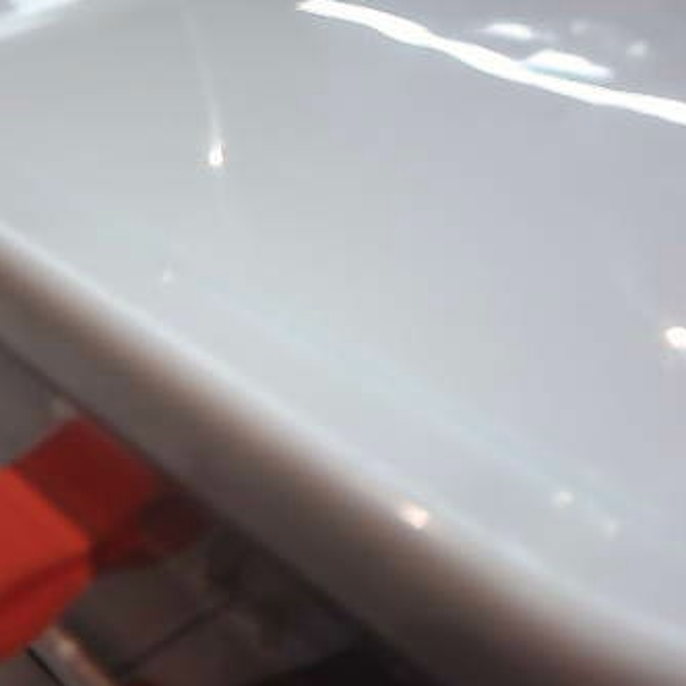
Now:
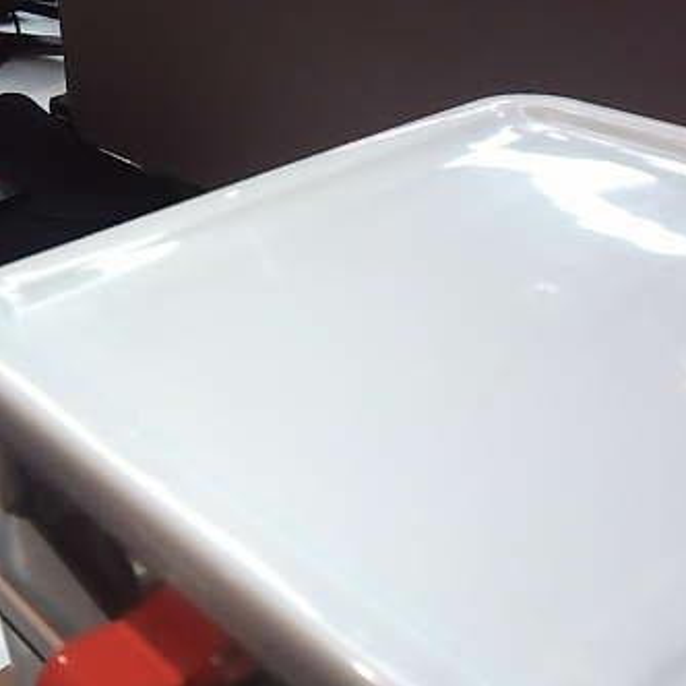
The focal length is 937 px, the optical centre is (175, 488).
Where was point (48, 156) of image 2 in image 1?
hidden
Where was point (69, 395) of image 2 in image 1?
out of view
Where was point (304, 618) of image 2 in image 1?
[257, 410]
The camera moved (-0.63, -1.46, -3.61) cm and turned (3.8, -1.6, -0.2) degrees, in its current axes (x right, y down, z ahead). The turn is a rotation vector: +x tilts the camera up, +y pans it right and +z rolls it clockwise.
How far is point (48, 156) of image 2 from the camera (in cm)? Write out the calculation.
Match in image 1: hidden, so can't triangulate
Depth by eye: about 87.0 cm
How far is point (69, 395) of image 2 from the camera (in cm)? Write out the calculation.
Match in image 1: out of view, so can't triangulate
Depth by eye: about 13.1 cm
